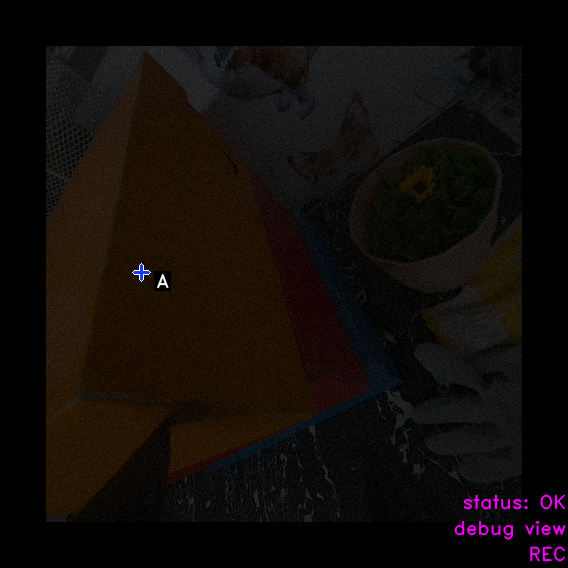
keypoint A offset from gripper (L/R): Left by 43 mm
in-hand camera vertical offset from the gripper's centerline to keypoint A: Up by 51 mm
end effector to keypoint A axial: 22 mm
